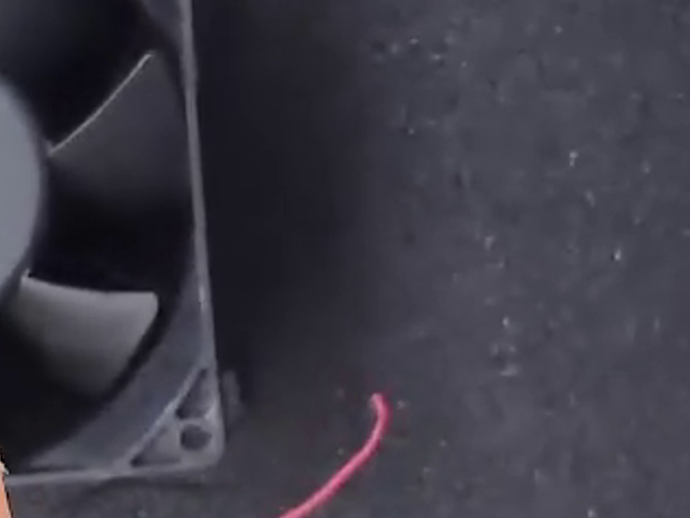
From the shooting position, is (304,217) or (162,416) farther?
(304,217)

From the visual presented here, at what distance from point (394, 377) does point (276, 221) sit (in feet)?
0.110

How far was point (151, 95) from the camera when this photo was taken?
179 mm

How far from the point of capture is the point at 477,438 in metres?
0.208

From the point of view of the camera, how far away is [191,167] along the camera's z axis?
17.6 cm

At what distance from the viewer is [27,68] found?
0.590ft

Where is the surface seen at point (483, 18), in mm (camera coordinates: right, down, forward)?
(24, -42, 205)

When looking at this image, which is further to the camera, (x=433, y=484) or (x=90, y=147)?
(x=433, y=484)

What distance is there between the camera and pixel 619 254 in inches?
8.14

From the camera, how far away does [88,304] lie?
0.593 ft

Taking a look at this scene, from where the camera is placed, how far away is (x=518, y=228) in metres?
0.207

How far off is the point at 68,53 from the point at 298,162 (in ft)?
0.150

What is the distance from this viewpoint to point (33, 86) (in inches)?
7.10

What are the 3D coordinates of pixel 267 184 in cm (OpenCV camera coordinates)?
(-1.3, -1.3, 20.6)

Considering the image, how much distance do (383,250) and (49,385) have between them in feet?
0.202

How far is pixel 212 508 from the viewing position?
0.209m

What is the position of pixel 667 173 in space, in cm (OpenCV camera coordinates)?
(5.6, -1.5, 20.6)

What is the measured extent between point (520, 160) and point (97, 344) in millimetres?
78

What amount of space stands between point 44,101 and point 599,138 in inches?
3.72

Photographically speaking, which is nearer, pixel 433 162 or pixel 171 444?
pixel 171 444

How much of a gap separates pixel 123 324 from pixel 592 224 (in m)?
0.082
